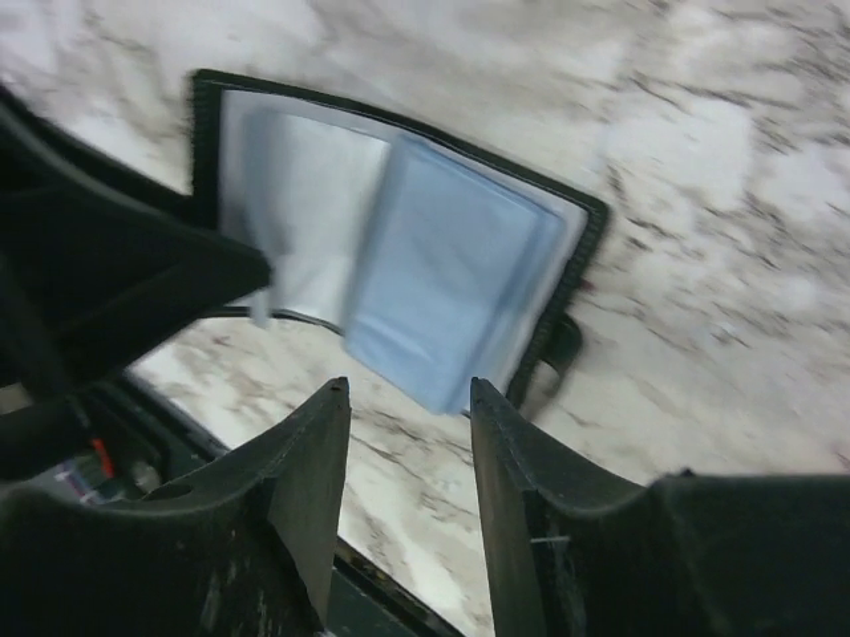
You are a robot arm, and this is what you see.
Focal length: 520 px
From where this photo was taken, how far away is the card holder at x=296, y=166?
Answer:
about 21.4 cm
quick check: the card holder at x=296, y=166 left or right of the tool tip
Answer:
left
